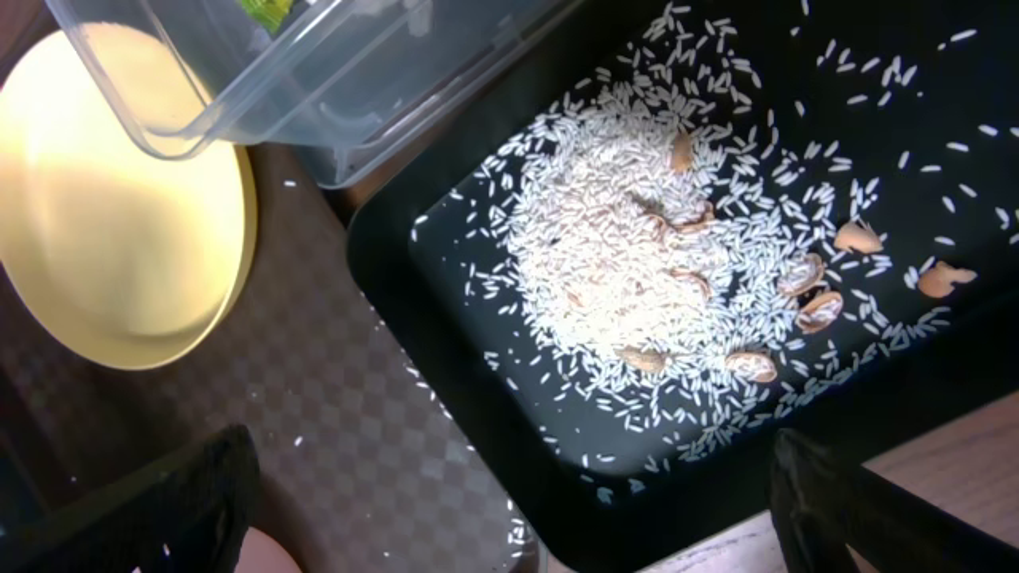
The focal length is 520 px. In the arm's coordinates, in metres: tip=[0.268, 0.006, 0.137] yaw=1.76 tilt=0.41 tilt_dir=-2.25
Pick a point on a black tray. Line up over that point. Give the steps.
Black tray: at (972, 400)
Where the gripper would land: (593, 325)
Gap right in the picture: about 0.126 m
Gap up in the picture: about -0.011 m
Picture right, in the arm's axes = (cos(yaw), sin(yaw)) = (cos(1.76), sin(1.76)) = (-0.188, 0.982)
Picture up, in the arm's axes = (-sin(yaw), cos(yaw)) = (-0.982, -0.188)
Move = gap right * picture right + gap up * picture up = 0.126 * (-0.188, 0.982) + (-0.011) * (-0.982, -0.188) = (-0.013, 0.126) m
New position = tip + move = (0.268, 0.006) + (-0.013, 0.126) = (0.255, 0.132) m
Distance to move = sqrt((-0.013)^2 + 0.126^2) = 0.127 m
Lined up already (within 0.02 m)? 0.127 >= 0.02, so no
